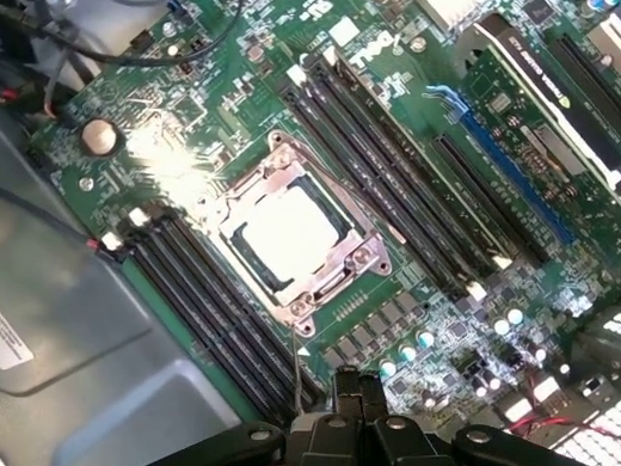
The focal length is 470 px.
From the viewpoint of this photo, the cpu at (289, 234) is 10 in away.
The depth of pixel (320, 98) is 10 in.
Out of pixel (289, 20) and pixel (612, 265), closest to the camera is pixel (612, 265).
